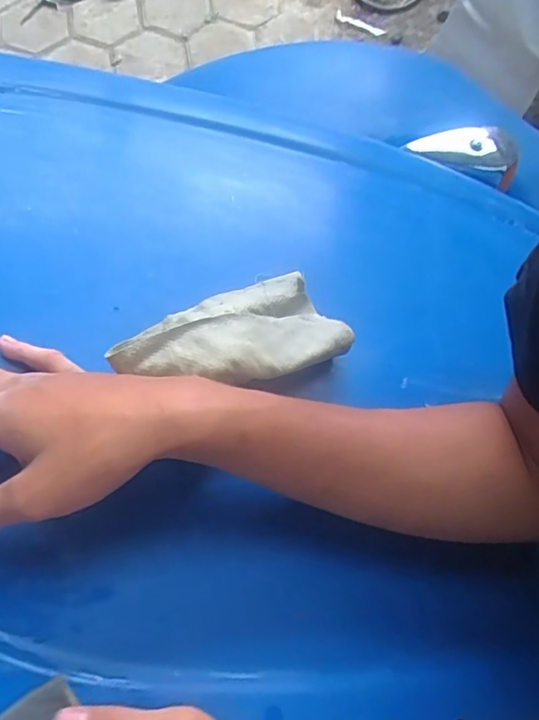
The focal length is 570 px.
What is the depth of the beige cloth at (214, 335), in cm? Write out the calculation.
Edges: (116, 373), (318, 313)
Actual span ~ 13.0 cm
Span in the image = sqrt((318 - 116)**2 + (373 - 313)**2) = 211 px
Distance = focal length * actual span / span in the image = 570 * 13.0 / 211 = 35.1 cm
